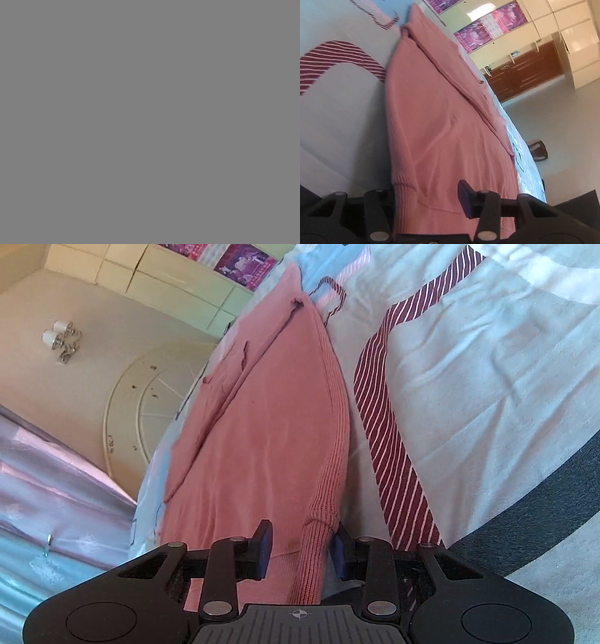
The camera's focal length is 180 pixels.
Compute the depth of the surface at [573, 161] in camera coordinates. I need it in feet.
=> The camera is 7.6 feet from the surface at [573, 161].
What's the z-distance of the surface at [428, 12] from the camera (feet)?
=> Close to 1.7 feet.
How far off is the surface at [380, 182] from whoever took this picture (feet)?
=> Estimated at 0.4 feet.
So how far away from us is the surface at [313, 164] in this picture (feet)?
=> 0.3 feet, roughly.
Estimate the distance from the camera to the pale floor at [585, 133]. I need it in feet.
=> 7.9 feet, roughly.
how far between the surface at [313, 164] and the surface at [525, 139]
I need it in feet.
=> 10.9 feet
